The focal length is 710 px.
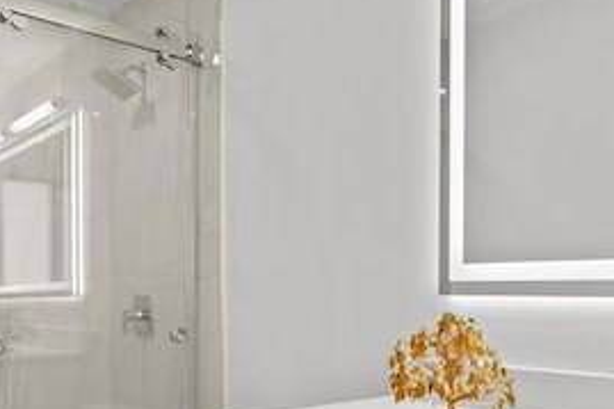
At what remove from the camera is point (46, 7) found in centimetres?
232

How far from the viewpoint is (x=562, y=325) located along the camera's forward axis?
1428 mm

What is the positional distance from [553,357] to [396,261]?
510 millimetres

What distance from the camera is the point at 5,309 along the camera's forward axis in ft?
7.03

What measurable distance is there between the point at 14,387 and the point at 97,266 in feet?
1.42

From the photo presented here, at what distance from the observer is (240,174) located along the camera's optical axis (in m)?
2.42

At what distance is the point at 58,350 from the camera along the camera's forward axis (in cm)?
224

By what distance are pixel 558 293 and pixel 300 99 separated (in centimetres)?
105

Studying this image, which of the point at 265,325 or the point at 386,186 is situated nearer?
the point at 386,186

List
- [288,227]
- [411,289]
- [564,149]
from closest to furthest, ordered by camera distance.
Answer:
[564,149]
[411,289]
[288,227]

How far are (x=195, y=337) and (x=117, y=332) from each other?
267 mm

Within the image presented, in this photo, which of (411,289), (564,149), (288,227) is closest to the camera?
(564,149)

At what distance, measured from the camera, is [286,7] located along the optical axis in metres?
2.29

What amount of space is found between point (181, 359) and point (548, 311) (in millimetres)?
1408

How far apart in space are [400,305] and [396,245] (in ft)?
0.50

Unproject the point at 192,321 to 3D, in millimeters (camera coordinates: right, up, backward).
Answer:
(-385, -410, -2496)

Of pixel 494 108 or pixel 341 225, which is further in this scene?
pixel 341 225

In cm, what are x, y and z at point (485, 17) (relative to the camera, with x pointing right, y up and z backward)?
(42, 43, -168)

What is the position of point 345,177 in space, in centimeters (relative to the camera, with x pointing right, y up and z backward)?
(11, 7, -199)

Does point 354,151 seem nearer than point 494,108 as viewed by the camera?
No

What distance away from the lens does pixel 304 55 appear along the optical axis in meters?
2.20

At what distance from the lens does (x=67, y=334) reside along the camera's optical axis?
89.1 inches

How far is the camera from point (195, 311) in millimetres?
2504
